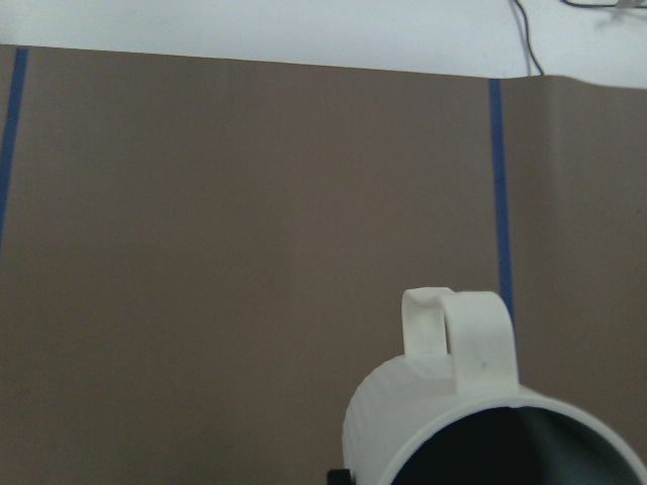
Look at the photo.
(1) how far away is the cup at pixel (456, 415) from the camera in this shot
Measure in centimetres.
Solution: ~15.5 centimetres
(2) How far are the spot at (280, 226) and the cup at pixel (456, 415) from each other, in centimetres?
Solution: ~24.6 centimetres
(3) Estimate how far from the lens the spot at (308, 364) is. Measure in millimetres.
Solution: ~360 millimetres
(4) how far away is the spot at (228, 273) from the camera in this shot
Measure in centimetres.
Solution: ~36.8 centimetres
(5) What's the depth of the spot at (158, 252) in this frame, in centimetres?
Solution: ~36.7 centimetres
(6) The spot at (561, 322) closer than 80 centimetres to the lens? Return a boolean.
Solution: True
